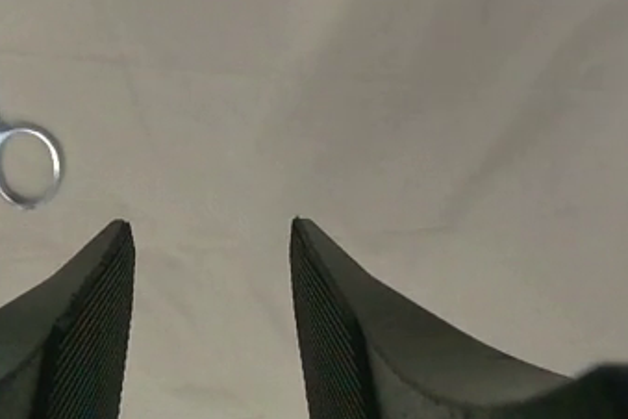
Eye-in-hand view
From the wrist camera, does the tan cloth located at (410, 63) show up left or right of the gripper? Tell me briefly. Should be right.
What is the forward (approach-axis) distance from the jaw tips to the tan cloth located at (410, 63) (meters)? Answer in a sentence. It's 0.092 m.
